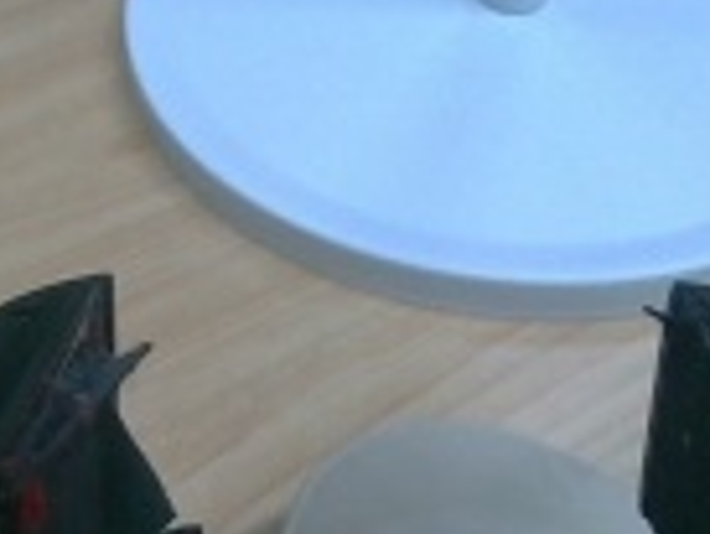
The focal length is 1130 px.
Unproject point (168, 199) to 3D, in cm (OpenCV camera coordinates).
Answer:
(-4.6, -1.6, 27.5)

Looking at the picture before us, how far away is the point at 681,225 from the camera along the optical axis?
25.8 cm

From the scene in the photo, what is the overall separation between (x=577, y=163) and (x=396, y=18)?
69 millimetres

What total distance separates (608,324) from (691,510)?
160 mm

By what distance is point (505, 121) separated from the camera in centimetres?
28.1

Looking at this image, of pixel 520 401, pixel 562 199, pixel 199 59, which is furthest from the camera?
pixel 199 59

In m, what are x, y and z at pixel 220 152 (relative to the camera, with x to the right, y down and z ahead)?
(-0.032, -0.027, 0.268)

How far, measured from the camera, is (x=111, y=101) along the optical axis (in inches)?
11.78

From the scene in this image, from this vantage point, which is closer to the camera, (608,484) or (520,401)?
(608,484)

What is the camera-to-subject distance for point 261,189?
0.261 metres

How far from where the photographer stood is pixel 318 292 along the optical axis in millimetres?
257

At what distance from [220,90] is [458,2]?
0.238 ft

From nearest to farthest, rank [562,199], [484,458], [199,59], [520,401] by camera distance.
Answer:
1. [484,458]
2. [520,401]
3. [562,199]
4. [199,59]

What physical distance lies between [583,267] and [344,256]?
52mm

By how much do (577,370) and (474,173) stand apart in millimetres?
54

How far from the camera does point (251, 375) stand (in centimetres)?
24.2

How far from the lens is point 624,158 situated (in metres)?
0.273

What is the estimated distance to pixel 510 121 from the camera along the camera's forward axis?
28.1cm

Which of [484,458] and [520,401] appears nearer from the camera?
[484,458]

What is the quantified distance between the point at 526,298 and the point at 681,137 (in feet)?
0.207

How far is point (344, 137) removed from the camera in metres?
0.275

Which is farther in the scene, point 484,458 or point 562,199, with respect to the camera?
point 562,199

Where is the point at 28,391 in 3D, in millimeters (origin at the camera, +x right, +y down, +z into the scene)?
(-24, 9, 80)
